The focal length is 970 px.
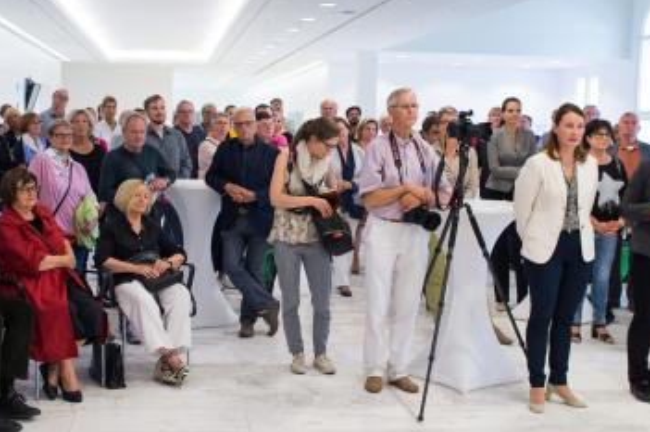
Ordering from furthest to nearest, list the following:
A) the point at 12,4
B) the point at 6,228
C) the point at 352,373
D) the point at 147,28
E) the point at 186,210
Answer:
the point at 147,28, the point at 12,4, the point at 186,210, the point at 352,373, the point at 6,228

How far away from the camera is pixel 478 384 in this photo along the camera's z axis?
545 centimetres

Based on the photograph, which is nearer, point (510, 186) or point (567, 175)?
point (567, 175)

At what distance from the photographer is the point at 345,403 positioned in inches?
201

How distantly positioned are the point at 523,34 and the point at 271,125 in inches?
507

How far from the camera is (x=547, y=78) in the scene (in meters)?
22.9

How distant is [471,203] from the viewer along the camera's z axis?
5.69 m

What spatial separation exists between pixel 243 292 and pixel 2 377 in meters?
2.29

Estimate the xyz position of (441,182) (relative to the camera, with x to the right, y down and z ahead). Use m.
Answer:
(0.62, -0.18, 5.21)

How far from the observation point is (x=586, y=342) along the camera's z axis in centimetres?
670

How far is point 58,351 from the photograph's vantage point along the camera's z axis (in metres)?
4.88

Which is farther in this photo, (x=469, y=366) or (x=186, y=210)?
(x=186, y=210)

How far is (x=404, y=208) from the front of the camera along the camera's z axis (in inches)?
200

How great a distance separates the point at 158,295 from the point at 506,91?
18.9 meters

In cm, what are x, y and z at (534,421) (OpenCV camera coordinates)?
(105, 103, 490)

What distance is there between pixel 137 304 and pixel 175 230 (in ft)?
5.10

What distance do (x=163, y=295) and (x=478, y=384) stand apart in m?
1.83

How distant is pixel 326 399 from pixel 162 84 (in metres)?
22.5

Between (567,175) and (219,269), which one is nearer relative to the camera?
(567,175)

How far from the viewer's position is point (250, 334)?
260 inches

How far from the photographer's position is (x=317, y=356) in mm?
5735

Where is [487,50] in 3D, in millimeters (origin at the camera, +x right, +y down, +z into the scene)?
(3404, -3454, 20538)

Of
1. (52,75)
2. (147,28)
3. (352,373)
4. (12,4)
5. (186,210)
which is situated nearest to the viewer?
(352,373)
